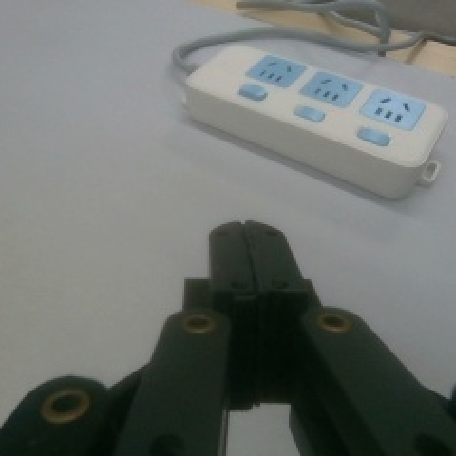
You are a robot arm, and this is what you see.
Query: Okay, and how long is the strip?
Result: 6.5 in
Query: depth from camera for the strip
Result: 10.5 in
